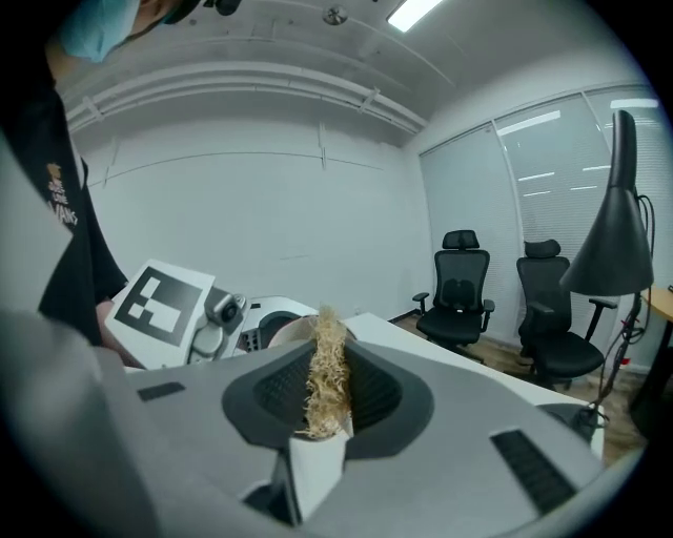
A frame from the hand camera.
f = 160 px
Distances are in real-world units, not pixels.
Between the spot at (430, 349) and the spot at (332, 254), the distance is 134 cm.
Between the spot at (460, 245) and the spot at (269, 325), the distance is 170 cm.
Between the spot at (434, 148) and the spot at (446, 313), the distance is 206 cm.
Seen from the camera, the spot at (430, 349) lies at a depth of 43 cm.
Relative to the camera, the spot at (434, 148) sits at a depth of 164 cm.
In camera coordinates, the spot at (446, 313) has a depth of 126 cm.
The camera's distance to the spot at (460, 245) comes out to 128 cm.
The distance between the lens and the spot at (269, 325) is 15 cm.
